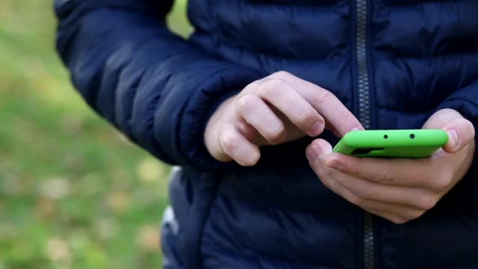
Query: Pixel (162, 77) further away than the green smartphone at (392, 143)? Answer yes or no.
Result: yes
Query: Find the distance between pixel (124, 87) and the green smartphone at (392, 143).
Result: about 30.6 cm
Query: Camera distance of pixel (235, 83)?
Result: about 107.6 cm
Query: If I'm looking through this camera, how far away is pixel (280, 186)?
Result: about 109.8 cm
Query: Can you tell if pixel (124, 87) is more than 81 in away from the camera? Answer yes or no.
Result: no
